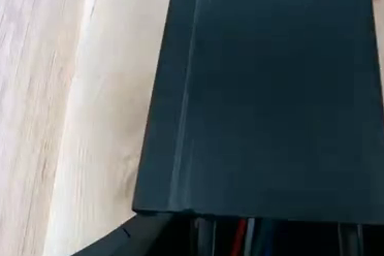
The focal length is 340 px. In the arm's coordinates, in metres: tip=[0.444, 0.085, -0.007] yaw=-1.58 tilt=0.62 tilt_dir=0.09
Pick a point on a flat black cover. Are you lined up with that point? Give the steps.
Flat black cover: at (270, 91)
Where the gripper would land if it went straight down: (271, 203)
Offset right in the image ~ 0.000 m
Offset up in the image ~ 0.023 m
Image right, in the arm's axes = (cos(yaw), sin(yaw)) = (cos(-1.58), sin(-1.58)) = (-0.009, -1.000)
Image up, in the arm's axes = (-sin(yaw), cos(yaw)) = (1.000, -0.009)
Move = offset right * image right + offset up * image up = 0.000 * (-0.009, -1.000) + 0.023 * (1.000, -0.009) = (0.023, 0.000) m
Target = tip + move = (0.444, 0.085) + (0.023, 0.000) = (0.467, 0.085) m
Distance to move = sqrt(0.023**2 + 0.000**2) = 0.023 m
Lined up (within 0.02 m)? 0.023 >= 0.02, so no
